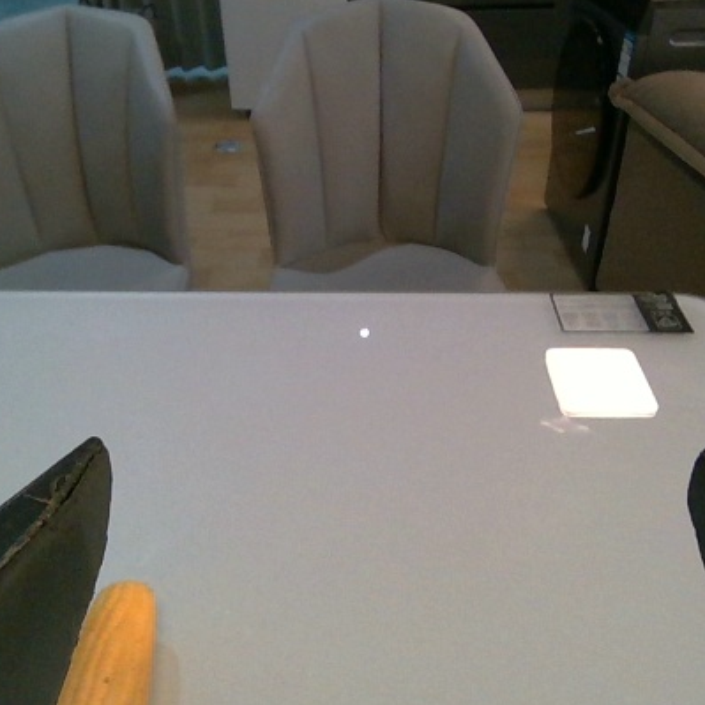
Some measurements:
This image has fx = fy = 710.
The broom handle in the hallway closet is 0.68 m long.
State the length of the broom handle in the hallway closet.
The broom handle is 0.68 m long.
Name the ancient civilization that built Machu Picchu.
Machu Picchu was built by the Inca civilization.
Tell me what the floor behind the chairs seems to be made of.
Wood or wood-look laminate.
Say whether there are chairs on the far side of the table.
Yes, there are.
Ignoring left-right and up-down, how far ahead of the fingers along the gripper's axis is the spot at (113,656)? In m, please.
I'd say 0.171 metres.
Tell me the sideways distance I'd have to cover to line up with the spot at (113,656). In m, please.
0.139 metres left or so.
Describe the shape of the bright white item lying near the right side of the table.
It is a flat square with rounded corners.
